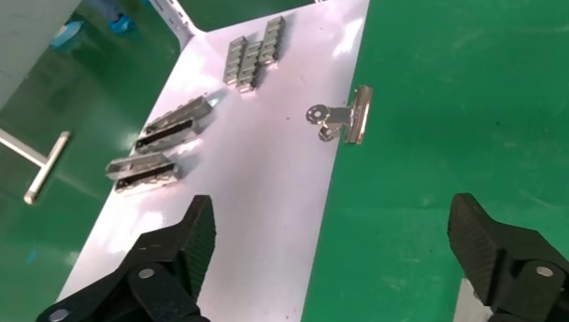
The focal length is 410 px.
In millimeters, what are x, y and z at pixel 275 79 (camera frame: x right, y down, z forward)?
(-15, -135, 688)

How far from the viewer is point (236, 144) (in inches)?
24.96

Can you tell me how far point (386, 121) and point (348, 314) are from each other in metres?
0.18

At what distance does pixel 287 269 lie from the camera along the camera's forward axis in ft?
1.50

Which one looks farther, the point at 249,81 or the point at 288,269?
the point at 249,81

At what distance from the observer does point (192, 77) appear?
31.68 inches

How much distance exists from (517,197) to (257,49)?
550 mm

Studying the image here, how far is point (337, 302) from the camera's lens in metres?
0.31

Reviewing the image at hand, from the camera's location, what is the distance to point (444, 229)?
30.4 cm

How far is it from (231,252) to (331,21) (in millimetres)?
435

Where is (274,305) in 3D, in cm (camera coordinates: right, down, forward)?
(-1.1, 15.8, 43.6)

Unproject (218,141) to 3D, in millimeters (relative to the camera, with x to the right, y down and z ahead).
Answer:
(-105, -30, 657)

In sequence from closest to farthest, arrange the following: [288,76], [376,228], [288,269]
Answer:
[376,228] → [288,269] → [288,76]

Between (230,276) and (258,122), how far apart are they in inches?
9.97

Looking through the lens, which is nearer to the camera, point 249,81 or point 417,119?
point 417,119

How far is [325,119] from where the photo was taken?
421mm

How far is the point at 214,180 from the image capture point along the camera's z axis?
1.982 feet

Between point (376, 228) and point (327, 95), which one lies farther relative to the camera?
point (327, 95)

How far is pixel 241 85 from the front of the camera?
70.2cm

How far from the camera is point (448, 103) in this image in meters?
0.37

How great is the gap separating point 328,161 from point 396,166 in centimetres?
17.4

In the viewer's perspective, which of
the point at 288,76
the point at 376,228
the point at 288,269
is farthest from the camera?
the point at 288,76

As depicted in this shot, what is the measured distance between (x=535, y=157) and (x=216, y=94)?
543 millimetres
